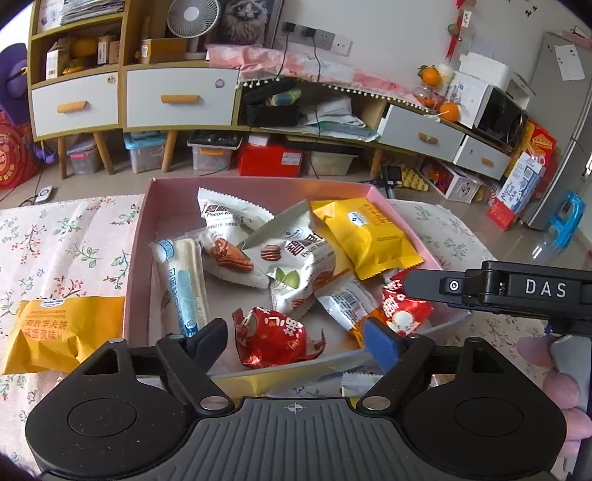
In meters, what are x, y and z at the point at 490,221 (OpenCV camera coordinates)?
(1.130, -0.205, 1.326)

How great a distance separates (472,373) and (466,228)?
1.419 feet

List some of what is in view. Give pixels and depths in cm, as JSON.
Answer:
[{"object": "yellow packet", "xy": [365, 237], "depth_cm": 24.5}, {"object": "red foil packet", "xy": [272, 342], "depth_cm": 16.2}, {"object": "long white-and-blue packet", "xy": [181, 289], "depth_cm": 16.5}, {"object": "pink box", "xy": [138, 259], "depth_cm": 16.8}]

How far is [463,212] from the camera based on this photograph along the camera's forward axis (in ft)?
4.192

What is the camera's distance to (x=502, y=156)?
3.797 ft

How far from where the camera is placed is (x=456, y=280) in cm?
13.2

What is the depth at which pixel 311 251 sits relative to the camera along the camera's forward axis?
0.192 meters

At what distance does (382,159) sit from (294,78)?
0.560 m

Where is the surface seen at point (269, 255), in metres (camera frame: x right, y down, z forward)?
(-0.019, -0.001, 0.187)

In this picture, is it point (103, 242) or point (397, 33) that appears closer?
point (103, 242)

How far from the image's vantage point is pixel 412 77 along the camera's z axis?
106.4cm

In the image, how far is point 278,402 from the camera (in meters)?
0.061

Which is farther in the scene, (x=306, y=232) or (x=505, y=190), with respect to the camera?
(x=505, y=190)

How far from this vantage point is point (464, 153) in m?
1.104

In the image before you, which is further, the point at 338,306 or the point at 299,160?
the point at 299,160

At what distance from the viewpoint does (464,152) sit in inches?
43.35

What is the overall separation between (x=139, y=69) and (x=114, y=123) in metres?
0.203

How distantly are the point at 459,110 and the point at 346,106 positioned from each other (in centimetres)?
63.2
